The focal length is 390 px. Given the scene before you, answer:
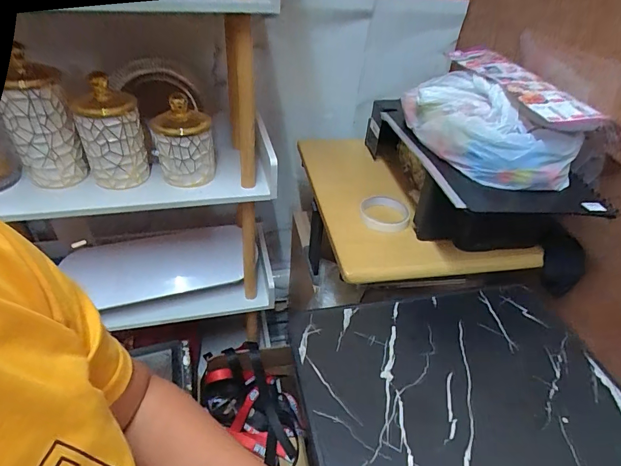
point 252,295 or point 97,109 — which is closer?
point 97,109

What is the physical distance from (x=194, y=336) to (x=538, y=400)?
0.910 meters

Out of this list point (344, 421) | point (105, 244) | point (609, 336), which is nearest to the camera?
point (344, 421)

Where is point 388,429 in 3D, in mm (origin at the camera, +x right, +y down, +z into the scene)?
(88, 221, 438)

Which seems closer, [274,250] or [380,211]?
[380,211]

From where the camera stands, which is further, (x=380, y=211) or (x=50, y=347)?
(x=380, y=211)

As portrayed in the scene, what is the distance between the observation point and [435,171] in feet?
1.889

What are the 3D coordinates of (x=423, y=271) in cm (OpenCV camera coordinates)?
(17.8, 6.0, 61.4)

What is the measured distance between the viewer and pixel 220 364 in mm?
977

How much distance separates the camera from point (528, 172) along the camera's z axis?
1.783 ft

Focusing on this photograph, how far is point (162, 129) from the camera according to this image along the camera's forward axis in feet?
2.353

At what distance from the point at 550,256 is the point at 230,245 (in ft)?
2.206

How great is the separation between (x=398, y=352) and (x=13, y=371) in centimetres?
42.5

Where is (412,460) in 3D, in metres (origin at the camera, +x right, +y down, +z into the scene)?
(0.108, 0.242, 0.415)

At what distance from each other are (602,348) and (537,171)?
34.6cm

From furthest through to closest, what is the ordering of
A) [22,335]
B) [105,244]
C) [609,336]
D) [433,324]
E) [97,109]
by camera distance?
[105,244] > [97,109] > [609,336] > [433,324] > [22,335]

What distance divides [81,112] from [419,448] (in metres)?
0.754

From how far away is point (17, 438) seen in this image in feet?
0.631

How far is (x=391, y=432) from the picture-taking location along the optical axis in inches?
17.22

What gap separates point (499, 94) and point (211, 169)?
1.750 ft

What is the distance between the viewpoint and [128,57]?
92.1 cm

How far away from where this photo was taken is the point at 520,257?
2.113 ft

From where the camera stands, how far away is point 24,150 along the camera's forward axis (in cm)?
70.2
